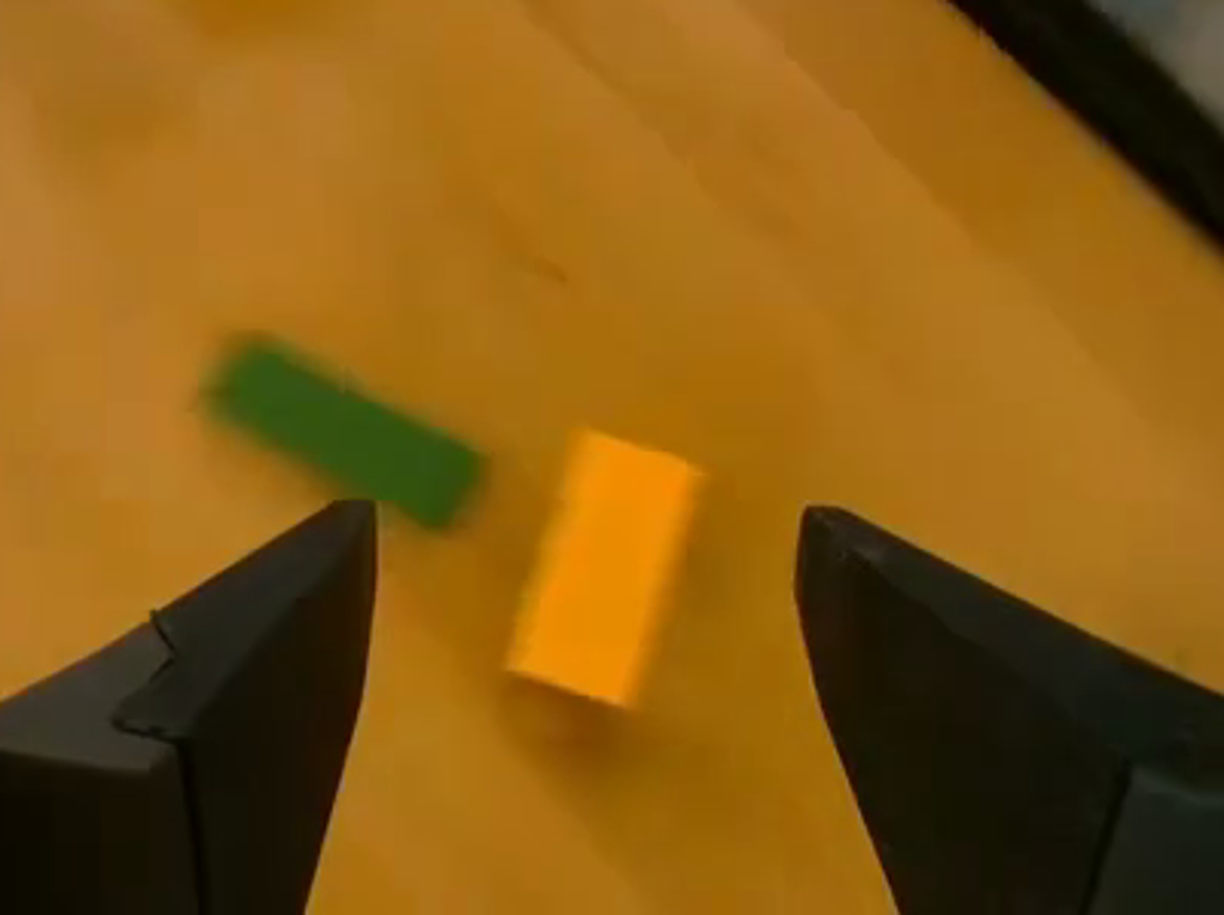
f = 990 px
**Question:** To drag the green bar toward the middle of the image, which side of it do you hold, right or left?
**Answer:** right

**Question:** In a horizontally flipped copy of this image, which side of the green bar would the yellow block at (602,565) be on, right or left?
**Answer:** left

